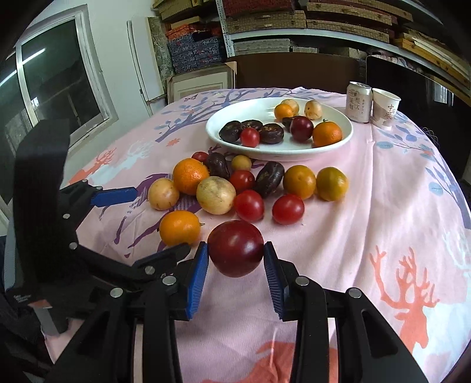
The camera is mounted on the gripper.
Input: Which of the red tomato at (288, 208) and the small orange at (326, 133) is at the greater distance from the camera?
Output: small orange
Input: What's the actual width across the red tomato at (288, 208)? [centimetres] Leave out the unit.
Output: 3.1
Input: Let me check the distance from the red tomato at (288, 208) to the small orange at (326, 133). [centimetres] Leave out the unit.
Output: 13.5
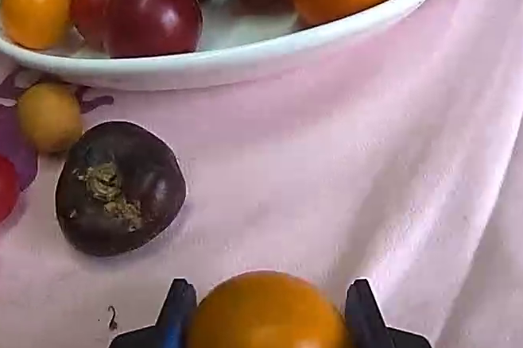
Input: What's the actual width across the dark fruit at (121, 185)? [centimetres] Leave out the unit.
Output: 4.3
